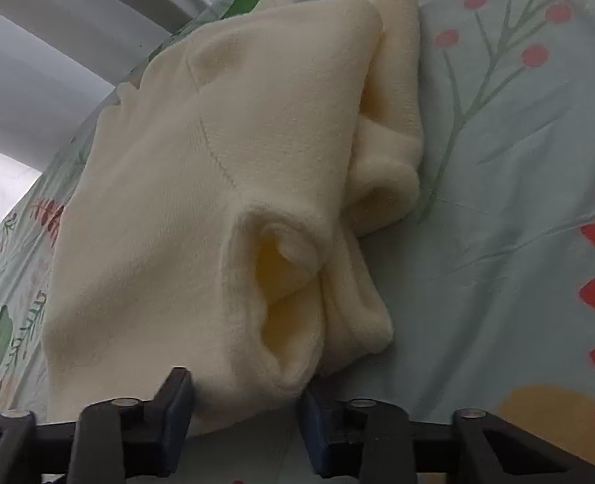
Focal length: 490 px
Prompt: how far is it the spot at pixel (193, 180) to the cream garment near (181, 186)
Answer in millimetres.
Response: ~6 mm

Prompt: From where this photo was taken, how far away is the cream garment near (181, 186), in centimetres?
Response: The camera is 18.8 cm from the cream garment near (181, 186).

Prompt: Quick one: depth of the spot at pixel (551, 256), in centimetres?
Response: It's 13.8 cm away.

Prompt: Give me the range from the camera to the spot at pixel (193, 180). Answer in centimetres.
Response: That's 18.5 cm.

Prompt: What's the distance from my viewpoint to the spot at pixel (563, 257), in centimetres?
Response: It's roughly 13.5 cm from the lens.

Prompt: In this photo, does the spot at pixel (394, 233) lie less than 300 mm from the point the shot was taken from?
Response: yes

